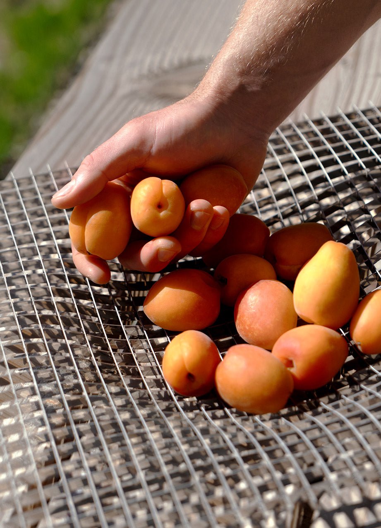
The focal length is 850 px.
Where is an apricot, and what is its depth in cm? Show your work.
Pixel: (328, 286)
Edge pixels: (319, 324), (339, 242)
Apparent span = √((339 − 319)² + (324 − 242)²) = 84 px
Real span ≈ 5.3 cm
Depth = focal length × real span / apparent span = 850 × 5.3 / 84 = 53.6 cm
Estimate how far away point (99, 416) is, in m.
0.515
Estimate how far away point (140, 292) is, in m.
0.624
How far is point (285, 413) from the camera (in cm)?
51.9
